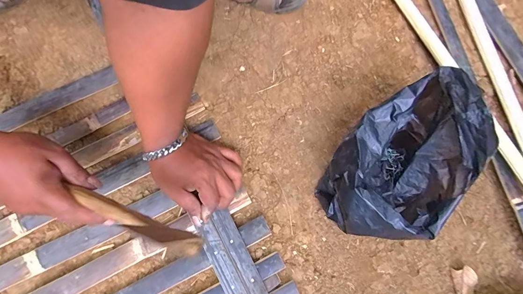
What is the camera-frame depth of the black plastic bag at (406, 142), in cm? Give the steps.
Edges: (461, 68), (345, 233)
Physical size across the view ≈ 27.2 cm
Size in the image = sqrt((461 - 345)^2 + (233 - 68)^2) = 202 px
Focal length ≈ 290 px
Depth = focal length * physical size / size in the image = 290 * 27.2 / 202 = 39.0 cm
